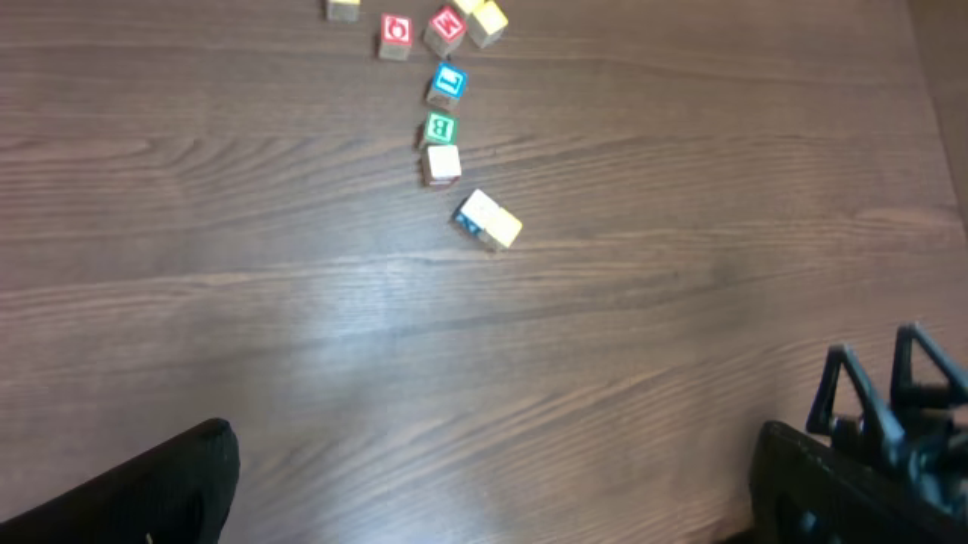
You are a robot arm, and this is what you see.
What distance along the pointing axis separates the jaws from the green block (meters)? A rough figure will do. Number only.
0.43
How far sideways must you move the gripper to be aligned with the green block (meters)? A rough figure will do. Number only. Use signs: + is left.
+0.04
